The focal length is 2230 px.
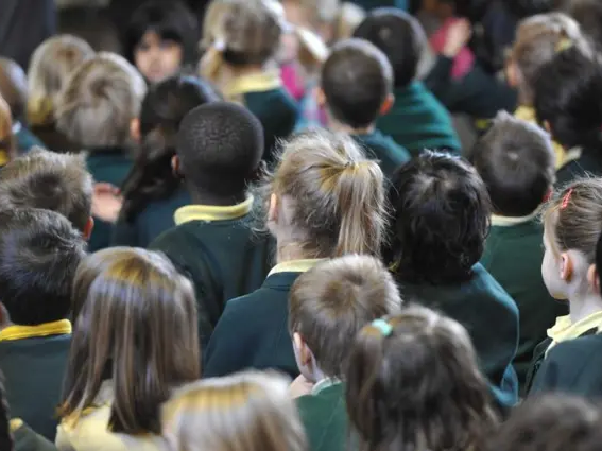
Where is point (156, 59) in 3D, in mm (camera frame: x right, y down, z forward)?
(-639, -733, 9869)

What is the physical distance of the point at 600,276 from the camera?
3653 millimetres

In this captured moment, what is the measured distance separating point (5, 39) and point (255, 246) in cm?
575

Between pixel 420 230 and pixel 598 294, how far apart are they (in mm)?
405

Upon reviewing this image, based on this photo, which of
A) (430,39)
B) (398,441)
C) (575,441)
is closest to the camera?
(575,441)

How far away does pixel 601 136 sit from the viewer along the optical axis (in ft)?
20.3

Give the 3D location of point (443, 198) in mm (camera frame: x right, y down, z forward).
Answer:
(280, -52, 4382)

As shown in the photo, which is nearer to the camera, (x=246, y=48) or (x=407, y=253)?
(x=407, y=253)

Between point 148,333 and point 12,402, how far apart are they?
1.54 feet

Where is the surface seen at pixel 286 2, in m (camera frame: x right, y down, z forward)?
(-0.07, -1.03, 10.34)

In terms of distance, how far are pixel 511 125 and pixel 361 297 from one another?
188 cm

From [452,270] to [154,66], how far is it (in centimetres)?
556

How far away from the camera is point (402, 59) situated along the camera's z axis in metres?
8.08

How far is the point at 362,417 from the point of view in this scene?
3.14m

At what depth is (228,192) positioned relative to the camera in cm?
533

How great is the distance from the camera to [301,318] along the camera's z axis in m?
3.75

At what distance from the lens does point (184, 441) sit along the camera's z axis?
2870 mm

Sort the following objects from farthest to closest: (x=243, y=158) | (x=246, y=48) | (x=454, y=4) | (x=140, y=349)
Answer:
(x=454, y=4)
(x=246, y=48)
(x=243, y=158)
(x=140, y=349)

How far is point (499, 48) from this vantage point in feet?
31.4

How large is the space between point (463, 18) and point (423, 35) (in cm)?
149

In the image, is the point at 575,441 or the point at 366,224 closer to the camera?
the point at 575,441

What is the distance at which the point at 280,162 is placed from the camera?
4715 mm

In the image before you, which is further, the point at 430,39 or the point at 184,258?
the point at 430,39
